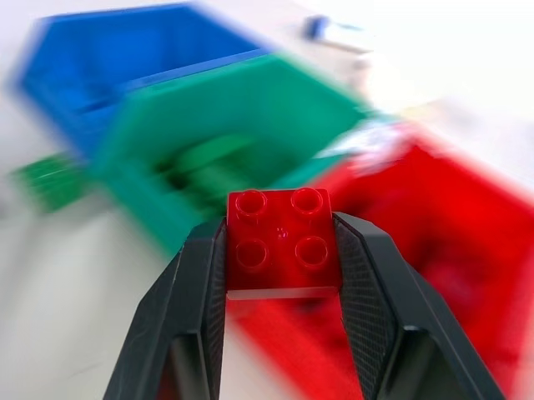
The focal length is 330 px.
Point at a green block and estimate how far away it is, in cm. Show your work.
Position in the image: (54, 181)
Opposite edges: (30, 194), (77, 168)
Size in pixels = √((77 - 30)² + (194 - 168)²) = 54 px
True size ≈ 3.6 cm
Distance = focal length × true size / size in pixels = 330 × 3.6 / 54 = 22.0 cm
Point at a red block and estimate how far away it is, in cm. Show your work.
Position in the image: (280, 235)
Opposite edges: (279, 191), (284, 297)
Size in pixels = √((284 - 279)² + (297 - 191)²) = 106 px
True size ≈ 3.0 cm
Distance = focal length × true size / size in pixels = 330 × 3.0 / 106 = 9.3 cm
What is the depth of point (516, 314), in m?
0.160
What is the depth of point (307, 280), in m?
0.086
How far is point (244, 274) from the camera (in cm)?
8.7
